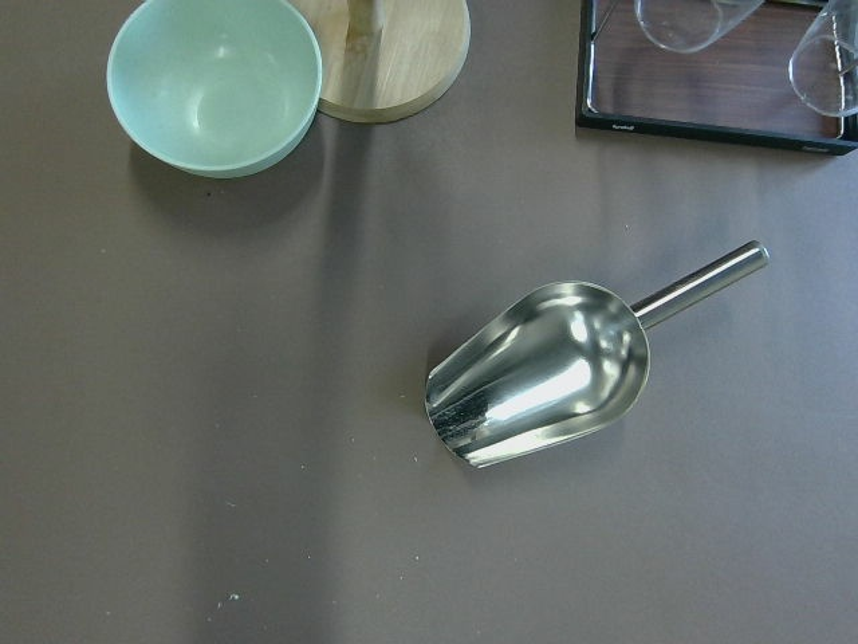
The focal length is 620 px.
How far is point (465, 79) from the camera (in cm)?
46.6
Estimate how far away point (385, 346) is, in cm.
43.1
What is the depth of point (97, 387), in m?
0.414
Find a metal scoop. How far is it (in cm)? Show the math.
Location: (555, 368)
Edge pixels: (433, 426), (767, 259)
Size in the image = sqrt((767 - 433)^2 + (426 - 259)^2) = 373 px
Physical size ≈ 24.1 cm
Depth = focal length * physical size / size in the image = 620 * 24.1 / 373 = 40.1 cm
